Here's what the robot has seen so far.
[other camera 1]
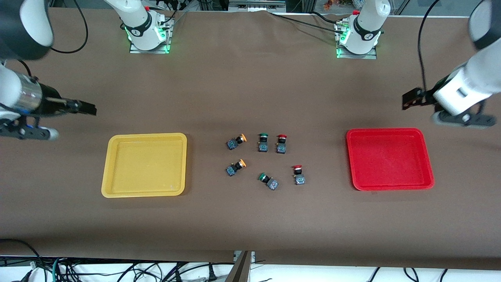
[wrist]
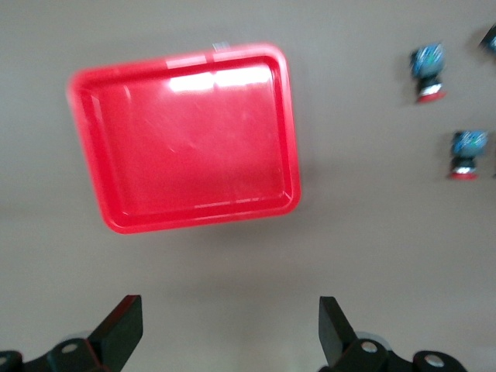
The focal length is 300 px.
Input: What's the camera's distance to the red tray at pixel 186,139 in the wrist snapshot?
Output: ~49.6cm
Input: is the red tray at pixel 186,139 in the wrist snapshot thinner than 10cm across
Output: no
